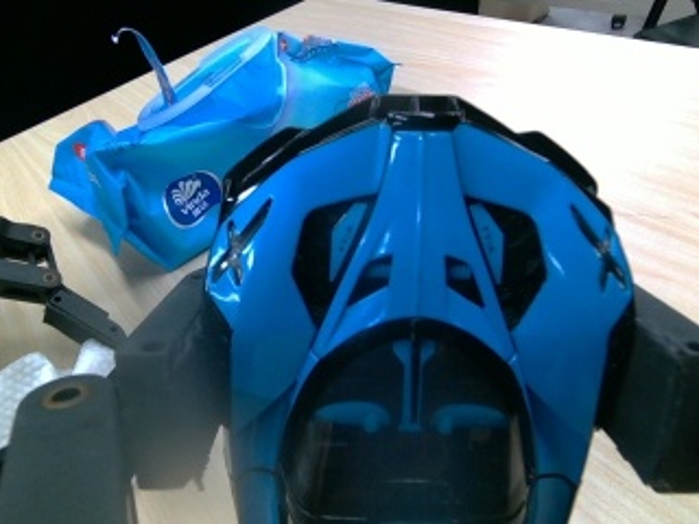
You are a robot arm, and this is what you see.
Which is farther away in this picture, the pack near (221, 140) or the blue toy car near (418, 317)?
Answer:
pack
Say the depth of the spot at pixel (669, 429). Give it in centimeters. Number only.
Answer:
6.8
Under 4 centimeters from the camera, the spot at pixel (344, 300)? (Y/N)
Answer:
N
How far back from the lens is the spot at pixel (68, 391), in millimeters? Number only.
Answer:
63
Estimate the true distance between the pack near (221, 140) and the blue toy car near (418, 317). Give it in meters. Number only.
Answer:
0.225
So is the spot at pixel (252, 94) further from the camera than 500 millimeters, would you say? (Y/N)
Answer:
N
